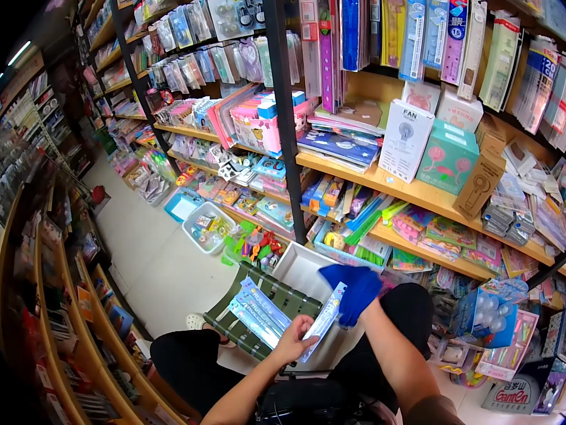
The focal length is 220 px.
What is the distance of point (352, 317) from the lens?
42.2 cm

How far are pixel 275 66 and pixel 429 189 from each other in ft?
1.520

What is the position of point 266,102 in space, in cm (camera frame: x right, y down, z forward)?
(-4.7, -28.1, 51.0)

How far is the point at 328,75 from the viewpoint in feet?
1.412

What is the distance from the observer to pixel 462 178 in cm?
38.4

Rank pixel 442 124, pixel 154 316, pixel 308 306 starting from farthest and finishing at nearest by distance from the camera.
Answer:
pixel 154 316
pixel 308 306
pixel 442 124

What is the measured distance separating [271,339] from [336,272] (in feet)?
0.955

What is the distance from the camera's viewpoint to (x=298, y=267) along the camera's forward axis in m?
1.020

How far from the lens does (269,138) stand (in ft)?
1.807

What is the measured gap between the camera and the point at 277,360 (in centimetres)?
36.2

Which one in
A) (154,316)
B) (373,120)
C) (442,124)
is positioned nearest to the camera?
(442,124)

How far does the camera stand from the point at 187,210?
1296 mm

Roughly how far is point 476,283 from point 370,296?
2.299 ft

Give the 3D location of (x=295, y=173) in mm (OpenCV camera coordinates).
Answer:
(36, -118, 646)

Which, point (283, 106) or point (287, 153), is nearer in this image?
point (283, 106)

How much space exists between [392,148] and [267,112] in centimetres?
31.4

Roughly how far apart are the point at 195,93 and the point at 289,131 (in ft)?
2.918

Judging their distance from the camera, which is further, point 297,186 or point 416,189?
point 297,186

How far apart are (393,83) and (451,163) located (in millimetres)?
320

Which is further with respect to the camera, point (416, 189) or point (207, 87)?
point (207, 87)

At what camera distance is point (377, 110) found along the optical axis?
1.750 feet

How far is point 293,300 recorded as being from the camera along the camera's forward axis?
0.606m

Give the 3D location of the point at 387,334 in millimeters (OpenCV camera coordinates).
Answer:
(201, 243, 344)
